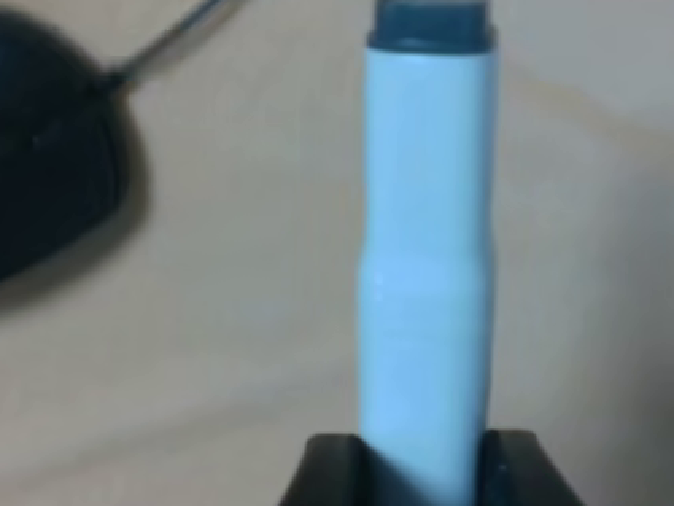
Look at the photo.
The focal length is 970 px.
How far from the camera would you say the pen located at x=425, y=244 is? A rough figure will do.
Looks like 10 cm.
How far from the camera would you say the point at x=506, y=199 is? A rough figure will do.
Looks like 25 cm.
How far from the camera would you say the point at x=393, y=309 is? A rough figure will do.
Looks like 10 cm.
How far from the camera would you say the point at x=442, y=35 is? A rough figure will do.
Looks like 9 cm.
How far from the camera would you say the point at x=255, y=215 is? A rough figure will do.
Looks like 25 cm.
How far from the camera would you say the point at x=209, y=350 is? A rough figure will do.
Looks like 27 cm.
